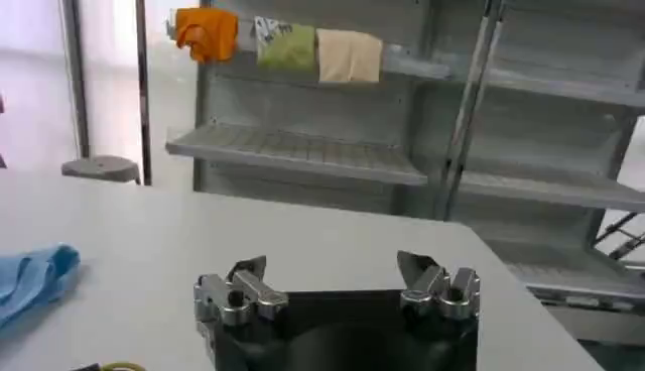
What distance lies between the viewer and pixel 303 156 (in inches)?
46.30

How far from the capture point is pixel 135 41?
1.56 meters

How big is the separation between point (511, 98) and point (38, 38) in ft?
7.22

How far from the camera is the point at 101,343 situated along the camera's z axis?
284mm

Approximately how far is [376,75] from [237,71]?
64.6 cm

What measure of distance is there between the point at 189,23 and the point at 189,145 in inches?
14.77

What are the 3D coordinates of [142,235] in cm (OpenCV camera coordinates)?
(-25.0, 5.9, 45.1)

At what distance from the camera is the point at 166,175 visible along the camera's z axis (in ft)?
5.74

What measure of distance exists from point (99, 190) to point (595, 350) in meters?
1.67

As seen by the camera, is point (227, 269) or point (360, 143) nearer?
point (227, 269)

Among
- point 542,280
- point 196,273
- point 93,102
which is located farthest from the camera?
point 93,102

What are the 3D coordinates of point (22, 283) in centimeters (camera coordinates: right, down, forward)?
(-30.0, 9.1, 32.6)

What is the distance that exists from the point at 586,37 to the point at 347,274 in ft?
5.11

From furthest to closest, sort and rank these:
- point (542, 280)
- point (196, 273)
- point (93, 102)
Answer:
1. point (93, 102)
2. point (542, 280)
3. point (196, 273)

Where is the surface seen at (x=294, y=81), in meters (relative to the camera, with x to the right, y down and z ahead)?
(-0.133, -0.462, 1.395)

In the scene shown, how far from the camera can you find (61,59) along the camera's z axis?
1.61 meters

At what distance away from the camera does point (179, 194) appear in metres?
0.60

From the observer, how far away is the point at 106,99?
1.66 metres

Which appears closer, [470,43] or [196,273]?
[196,273]

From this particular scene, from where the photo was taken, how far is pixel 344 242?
0.51m

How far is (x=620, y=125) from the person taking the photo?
1458mm

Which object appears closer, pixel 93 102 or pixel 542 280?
pixel 542 280

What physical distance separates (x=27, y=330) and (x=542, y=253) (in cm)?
177.5
